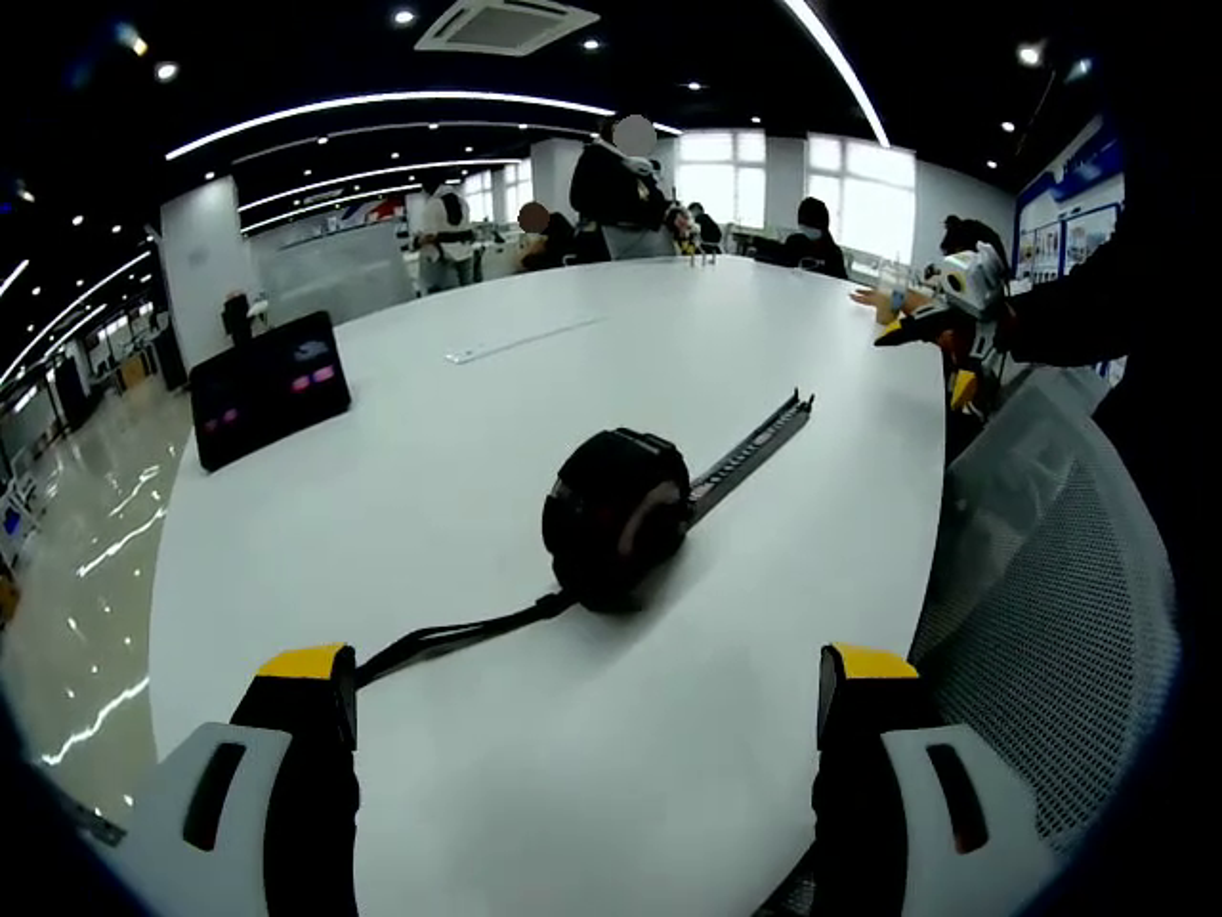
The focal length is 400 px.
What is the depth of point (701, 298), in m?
0.896
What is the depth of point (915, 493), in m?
0.292
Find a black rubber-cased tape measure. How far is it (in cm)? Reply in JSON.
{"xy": [617, 507], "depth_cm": 18.0}
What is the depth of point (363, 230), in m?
0.934
